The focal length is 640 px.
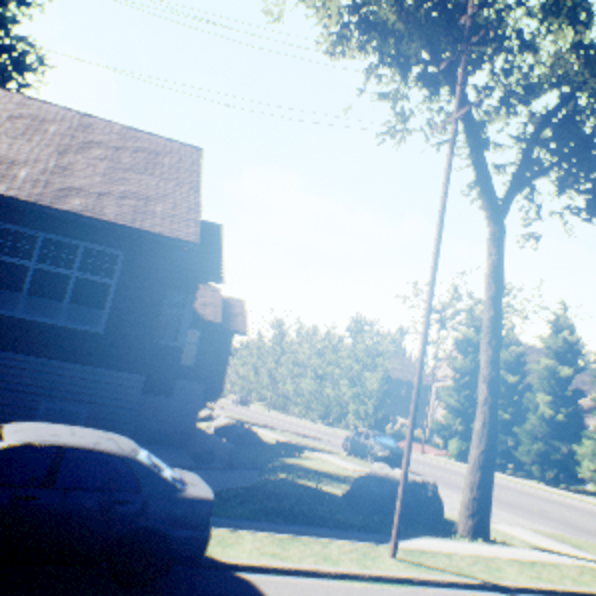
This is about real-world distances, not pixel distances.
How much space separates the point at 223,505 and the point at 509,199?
1117 cm

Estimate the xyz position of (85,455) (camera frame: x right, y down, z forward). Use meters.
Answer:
(-2.64, 1.95, 8.59)

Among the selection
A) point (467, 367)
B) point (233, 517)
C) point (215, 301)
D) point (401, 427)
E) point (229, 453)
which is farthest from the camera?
point (401, 427)

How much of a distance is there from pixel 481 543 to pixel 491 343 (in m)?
4.91

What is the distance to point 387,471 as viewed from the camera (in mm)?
18846

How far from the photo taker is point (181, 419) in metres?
36.1

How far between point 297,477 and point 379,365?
46596mm

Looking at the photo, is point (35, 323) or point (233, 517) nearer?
point (233, 517)

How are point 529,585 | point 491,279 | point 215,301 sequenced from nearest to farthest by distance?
point 529,585
point 491,279
point 215,301

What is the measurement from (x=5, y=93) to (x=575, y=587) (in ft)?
66.8

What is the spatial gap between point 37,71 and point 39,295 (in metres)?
14.2

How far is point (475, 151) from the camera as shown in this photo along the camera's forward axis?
716 inches

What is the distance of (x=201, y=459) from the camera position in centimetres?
2956

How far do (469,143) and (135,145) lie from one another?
1046 centimetres

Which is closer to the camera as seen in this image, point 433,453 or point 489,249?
point 489,249

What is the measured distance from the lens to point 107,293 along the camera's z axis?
1186 inches

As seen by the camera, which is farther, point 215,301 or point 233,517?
point 215,301

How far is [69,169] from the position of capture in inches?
694

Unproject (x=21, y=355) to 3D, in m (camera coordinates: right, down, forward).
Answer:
(-6.24, 1.23, 15.50)

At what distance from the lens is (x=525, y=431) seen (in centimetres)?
4175

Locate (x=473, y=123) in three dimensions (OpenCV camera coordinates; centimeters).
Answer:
(532, -528, 1841)

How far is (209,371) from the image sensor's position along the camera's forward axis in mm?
37289

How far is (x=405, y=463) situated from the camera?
12310 mm
